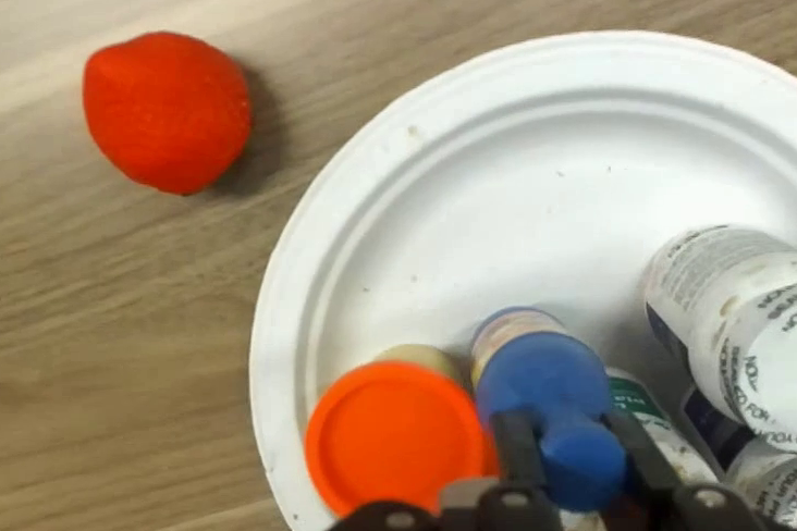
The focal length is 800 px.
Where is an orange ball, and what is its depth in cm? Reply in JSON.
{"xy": [168, 114], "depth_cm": 21.0}
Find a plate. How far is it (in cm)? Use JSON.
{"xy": [581, 168], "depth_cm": 25.0}
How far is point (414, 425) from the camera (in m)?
0.22
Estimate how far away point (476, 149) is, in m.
0.24
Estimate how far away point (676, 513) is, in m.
0.13
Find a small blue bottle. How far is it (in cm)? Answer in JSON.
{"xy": [543, 380], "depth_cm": 18.1}
